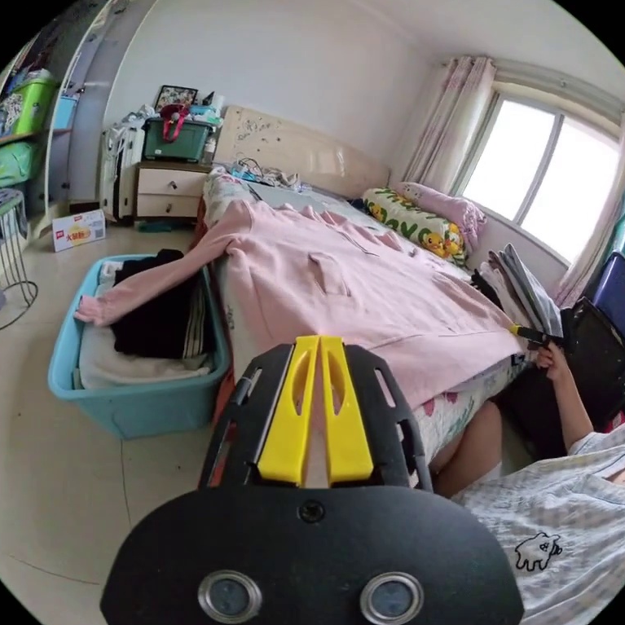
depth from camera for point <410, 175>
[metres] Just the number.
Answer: 3.6
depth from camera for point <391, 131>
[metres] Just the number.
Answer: 3.6
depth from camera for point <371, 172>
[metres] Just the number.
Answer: 4.0
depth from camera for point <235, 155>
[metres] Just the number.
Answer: 2.9
